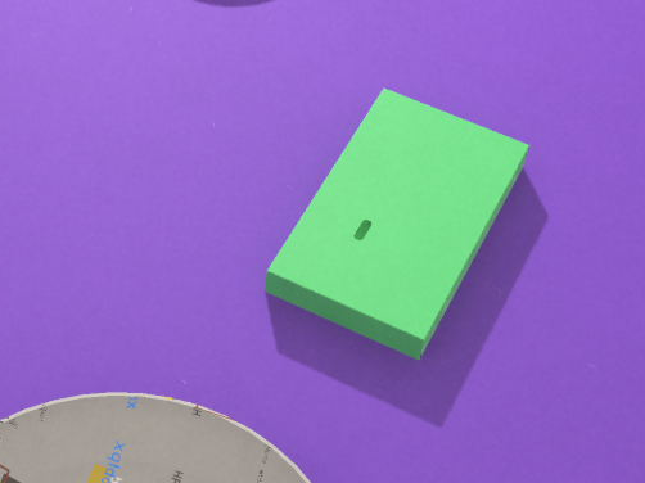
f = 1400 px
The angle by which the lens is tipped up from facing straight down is 37 deg.
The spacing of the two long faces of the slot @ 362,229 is 0.5 cm.
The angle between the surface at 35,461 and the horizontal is 31 deg.
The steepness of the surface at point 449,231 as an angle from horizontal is 0 deg.
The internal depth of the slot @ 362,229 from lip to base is 0.4 cm.
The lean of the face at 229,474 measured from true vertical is 58 deg.
